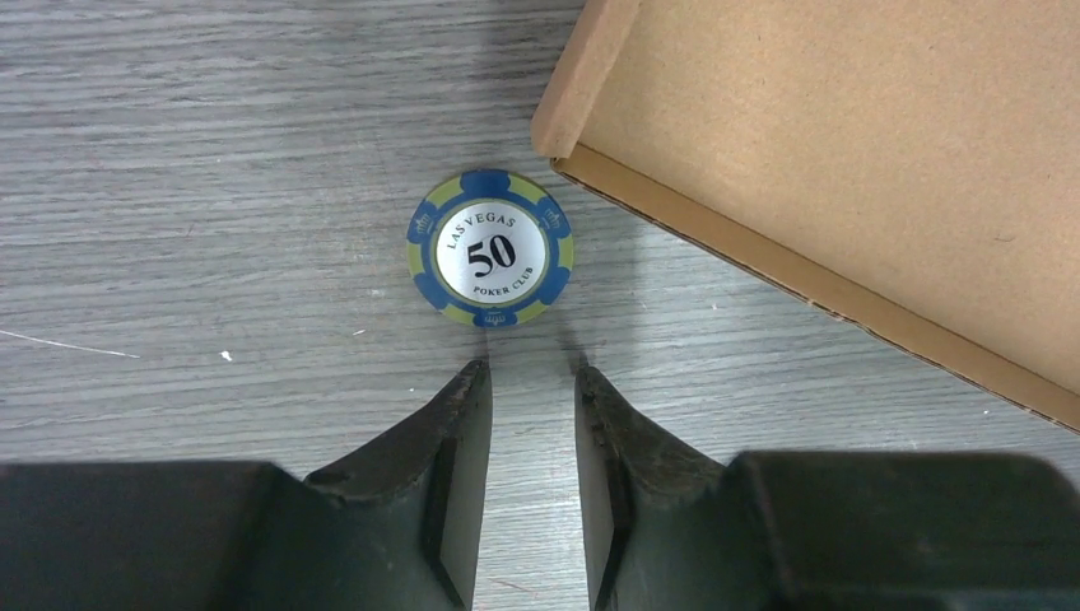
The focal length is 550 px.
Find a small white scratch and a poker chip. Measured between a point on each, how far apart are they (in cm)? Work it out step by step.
Small white scratch: pixel (88, 350), depth: about 14.3 cm
Poker chip: pixel (489, 251), depth: about 13.3 cm
Offset across the image: about 10.9 cm
Depth offset = 14.3 - 13.3 = 1.0 cm
Total distance = sqrt(offset across the image^2 + depth offset^2) = sqrt(10.9^2 + 1.0^2) = 10.9 cm
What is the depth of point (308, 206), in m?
0.127
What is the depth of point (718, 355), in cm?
15.1
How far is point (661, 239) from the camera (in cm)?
13.5
